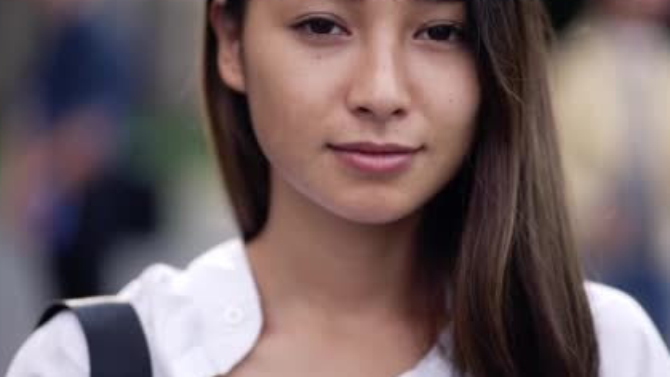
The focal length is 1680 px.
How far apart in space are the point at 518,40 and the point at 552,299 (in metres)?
0.37

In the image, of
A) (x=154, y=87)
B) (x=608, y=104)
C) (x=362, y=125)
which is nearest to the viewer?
(x=362, y=125)

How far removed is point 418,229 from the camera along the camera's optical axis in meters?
2.59

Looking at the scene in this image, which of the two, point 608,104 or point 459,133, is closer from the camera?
point 459,133

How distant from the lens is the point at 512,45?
92.9 inches

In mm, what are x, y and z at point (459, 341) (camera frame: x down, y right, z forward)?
(218, 178, 2396)

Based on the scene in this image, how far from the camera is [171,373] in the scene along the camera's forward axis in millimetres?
2340

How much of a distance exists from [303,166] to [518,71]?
338 mm

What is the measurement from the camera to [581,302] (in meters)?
2.42

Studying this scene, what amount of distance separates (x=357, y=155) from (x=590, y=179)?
14.5 ft

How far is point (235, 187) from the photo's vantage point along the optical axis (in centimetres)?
266

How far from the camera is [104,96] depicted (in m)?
6.71

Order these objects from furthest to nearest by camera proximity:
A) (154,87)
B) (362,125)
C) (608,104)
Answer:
(154,87), (608,104), (362,125)

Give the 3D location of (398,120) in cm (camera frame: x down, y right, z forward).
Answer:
(-9, 9, 227)

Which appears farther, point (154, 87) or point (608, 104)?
point (154, 87)

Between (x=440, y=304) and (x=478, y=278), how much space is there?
15cm

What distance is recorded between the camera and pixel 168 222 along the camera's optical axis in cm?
711

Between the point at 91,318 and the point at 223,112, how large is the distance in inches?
17.1

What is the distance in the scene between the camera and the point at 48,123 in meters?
6.68

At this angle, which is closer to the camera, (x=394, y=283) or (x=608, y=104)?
(x=394, y=283)

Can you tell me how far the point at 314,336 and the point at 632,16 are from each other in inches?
182

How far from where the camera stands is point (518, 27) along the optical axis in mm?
2373

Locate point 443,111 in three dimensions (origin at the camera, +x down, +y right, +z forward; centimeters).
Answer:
(-11, 15, 232)
